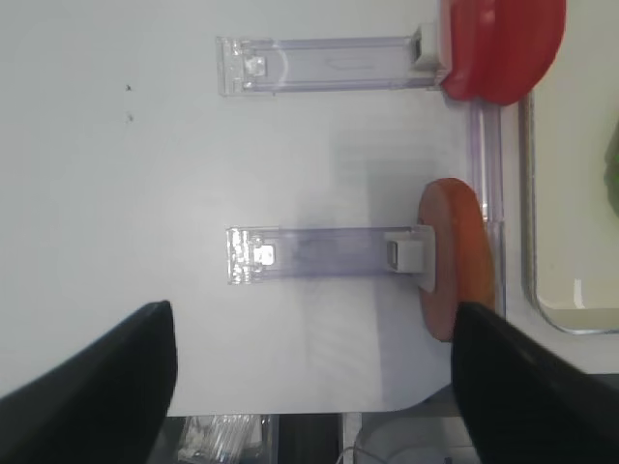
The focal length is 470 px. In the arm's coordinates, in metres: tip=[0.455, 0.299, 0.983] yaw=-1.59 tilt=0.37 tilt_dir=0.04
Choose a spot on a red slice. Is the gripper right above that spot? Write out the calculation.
Red slice: at (448, 205)
Spot straight below the gripper: (317, 251)
Gap right in the picture ≈ 0.067 m
Gap up in the picture ≈ 0.029 m
Picture right, in the arm's axes = (cos(yaw), sin(yaw)) = (cos(-1.59), sin(-1.59)) = (-0.019, -1.000)
Picture up, in the arm's axes = (-sin(yaw), cos(yaw)) = (1.000, -0.019)
Move = gap right × picture right + gap up × picture up = 0.067 × (-0.019, -1.000) + 0.029 × (1.000, -0.019) = (0.028, -0.068) m
New position = tip + move = (0.455, 0.299) + (0.028, -0.068) = (0.483, 0.231) m
Length of the move = √(0.028² + (-0.068)²) = 0.074 m
Lined up (within 0.02 m)? 0.074 ≥ 0.02, so no
